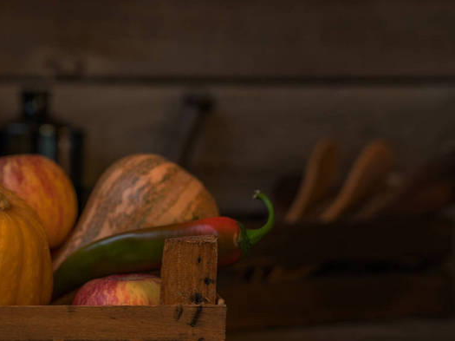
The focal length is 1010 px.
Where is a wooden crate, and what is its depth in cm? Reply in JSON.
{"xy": [343, 274], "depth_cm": 109.9}
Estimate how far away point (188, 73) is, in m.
1.334
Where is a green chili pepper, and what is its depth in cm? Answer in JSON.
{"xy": [152, 248], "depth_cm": 78.7}
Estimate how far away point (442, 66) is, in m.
1.339
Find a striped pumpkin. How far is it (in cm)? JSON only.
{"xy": [139, 200], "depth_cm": 85.5}
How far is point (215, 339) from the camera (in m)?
0.736
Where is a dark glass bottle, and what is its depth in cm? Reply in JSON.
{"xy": [39, 138], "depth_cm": 117.1}
